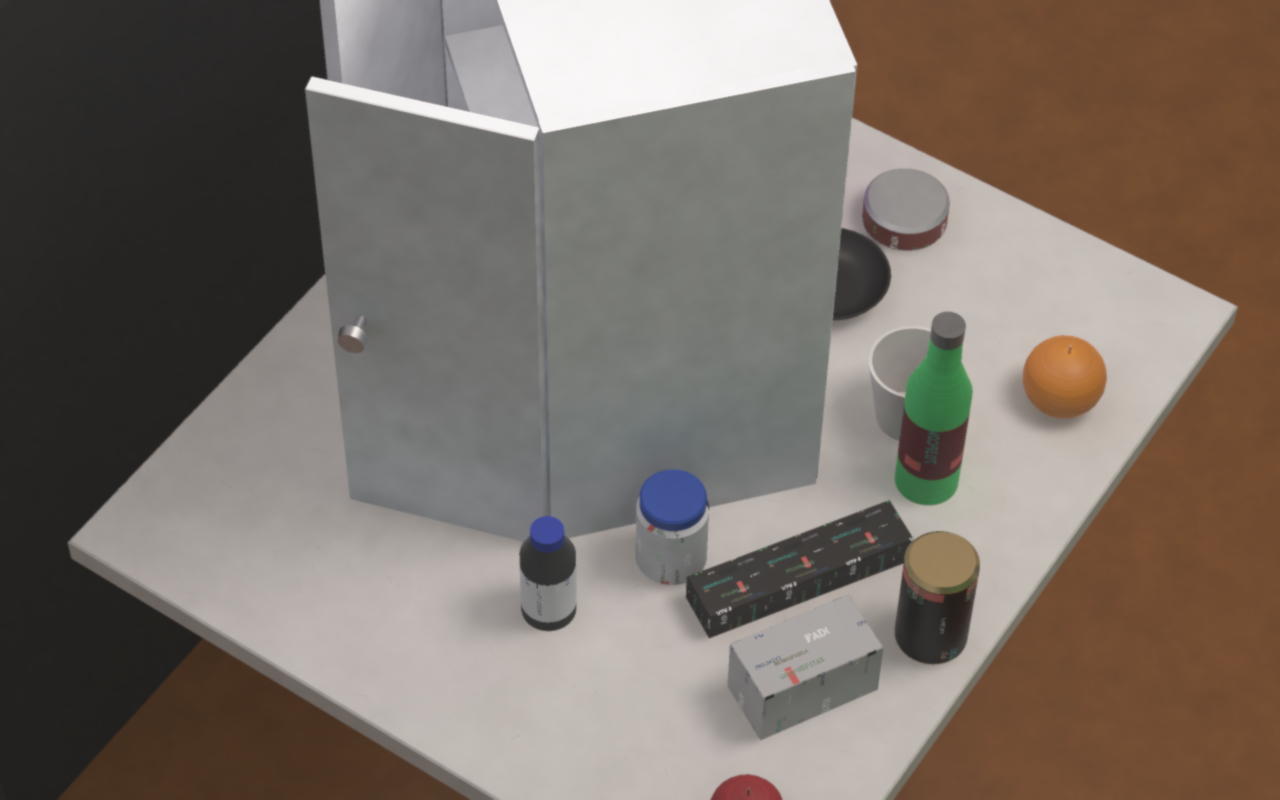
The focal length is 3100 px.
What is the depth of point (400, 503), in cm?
285.5
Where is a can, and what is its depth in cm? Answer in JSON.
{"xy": [936, 597], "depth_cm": 268.4}
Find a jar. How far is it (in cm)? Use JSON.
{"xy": [672, 527], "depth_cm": 274.7}
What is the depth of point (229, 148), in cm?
316.8
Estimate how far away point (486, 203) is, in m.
2.48
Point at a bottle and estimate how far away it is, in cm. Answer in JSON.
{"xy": [935, 417], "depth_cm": 277.2}
